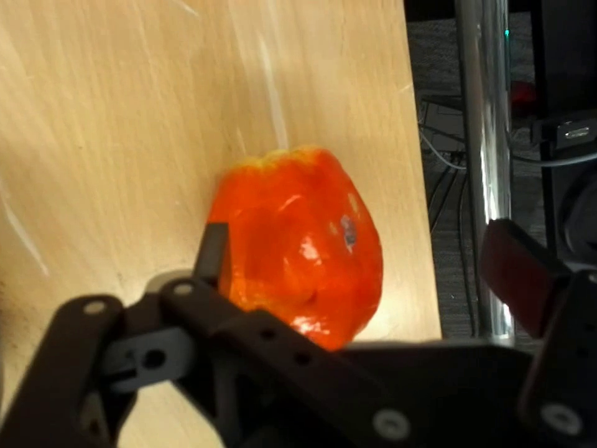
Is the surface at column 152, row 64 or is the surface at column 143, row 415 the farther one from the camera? surface at column 143, row 415
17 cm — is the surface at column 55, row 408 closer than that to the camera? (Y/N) Y.
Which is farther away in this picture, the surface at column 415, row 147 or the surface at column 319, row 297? surface at column 415, row 147
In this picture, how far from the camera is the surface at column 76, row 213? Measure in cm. 21.1
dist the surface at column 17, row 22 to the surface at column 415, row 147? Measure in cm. 18.4
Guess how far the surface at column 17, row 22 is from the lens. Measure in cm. 18.8
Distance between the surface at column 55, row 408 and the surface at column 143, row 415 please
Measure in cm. 19.1
